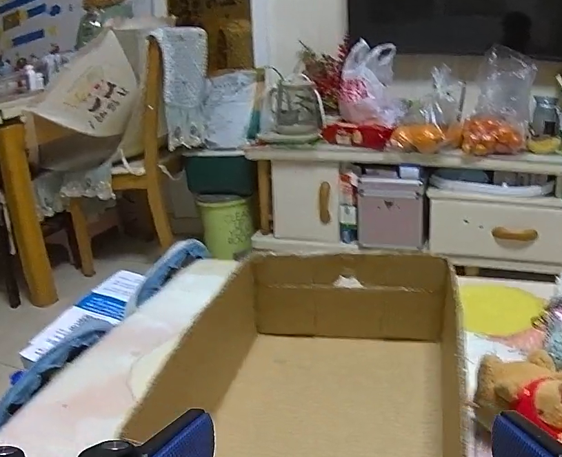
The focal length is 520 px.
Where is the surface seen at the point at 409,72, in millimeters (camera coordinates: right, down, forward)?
(361, -467, 1475)

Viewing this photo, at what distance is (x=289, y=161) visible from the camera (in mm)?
1469

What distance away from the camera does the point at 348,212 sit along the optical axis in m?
1.428

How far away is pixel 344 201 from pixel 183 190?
0.550 m

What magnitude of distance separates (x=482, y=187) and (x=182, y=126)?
915mm

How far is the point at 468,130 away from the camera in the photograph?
1.259m

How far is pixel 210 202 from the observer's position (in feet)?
5.273

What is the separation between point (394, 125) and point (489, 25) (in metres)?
0.424

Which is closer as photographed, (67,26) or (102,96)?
(102,96)

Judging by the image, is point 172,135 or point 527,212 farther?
point 172,135

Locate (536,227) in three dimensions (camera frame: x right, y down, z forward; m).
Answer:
(0.644, -0.017, 1.239)

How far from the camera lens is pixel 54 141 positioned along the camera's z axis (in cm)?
150.0

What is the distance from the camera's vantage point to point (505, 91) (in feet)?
4.077

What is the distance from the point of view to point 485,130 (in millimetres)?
1243

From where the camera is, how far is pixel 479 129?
1247 millimetres

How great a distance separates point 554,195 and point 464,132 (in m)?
0.299

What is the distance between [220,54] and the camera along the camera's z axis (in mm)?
1723

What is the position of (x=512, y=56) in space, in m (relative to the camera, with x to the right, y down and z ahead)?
(0.578, -0.467, 1.234)

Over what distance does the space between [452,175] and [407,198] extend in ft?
0.438

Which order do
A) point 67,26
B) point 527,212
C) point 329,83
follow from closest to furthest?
point 527,212 → point 329,83 → point 67,26

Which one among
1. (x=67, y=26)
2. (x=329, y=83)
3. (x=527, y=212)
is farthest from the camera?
(x=67, y=26)

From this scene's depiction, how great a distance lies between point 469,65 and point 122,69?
3.196ft
